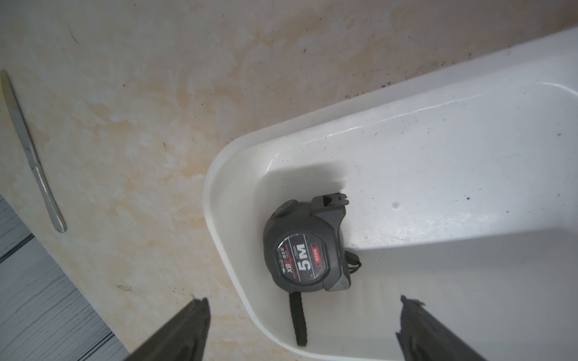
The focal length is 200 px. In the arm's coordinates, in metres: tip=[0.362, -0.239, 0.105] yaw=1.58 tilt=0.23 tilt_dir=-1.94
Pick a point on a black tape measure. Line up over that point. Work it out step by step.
Black tape measure: pixel (308, 260)
Spot straight below the gripper: (311, 237)
Offset right in the image ≈ -0.002 m
Offset up in the image ≈ -0.017 m
Image right, in the arm's axes = (cos(yaw), sin(yaw)) = (cos(1.58), sin(1.58)) = (-0.009, 1.000)
Image up, in the arm's axes = (-sin(yaw), cos(yaw)) = (-1.000, -0.009)
Move = offset right × image right + offset up × image up = -0.002 × (-0.009, 1.000) + (-0.017) × (-1.000, -0.009) = (0.017, -0.002) m
Goal = tip + move = (0.362, -0.239) + (0.017, -0.002) = (0.379, -0.241) m
Length of the move = √(0.017² + (-0.002)²) = 0.017 m
Lined up before the move (within 0.02 m)? 0.017 < 0.02, so yes
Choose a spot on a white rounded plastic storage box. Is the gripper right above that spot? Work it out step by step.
White rounded plastic storage box: pixel (448, 153)
Spot straight below the gripper: (311, 237)
Offset right in the image ≈ 0.087 m
Offset up in the image ≈ 0.053 m
Image right, in the arm's axes = (cos(yaw), sin(yaw)) = (cos(1.58), sin(1.58)) = (-0.009, 1.000)
Image up, in the arm's axes = (-sin(yaw), cos(yaw)) = (-1.000, -0.009)
Move = offset right × image right + offset up × image up = 0.087 × (-0.009, 1.000) + 0.053 × (-1.000, -0.009) = (-0.054, 0.087) m
Goal = tip + move = (0.362, -0.239) + (-0.054, 0.087) = (0.308, -0.152) m
Length of the move = √((-0.054)² + 0.087²) = 0.102 m
Lined up (within 0.02 m)? 0.102 ≥ 0.02, so no
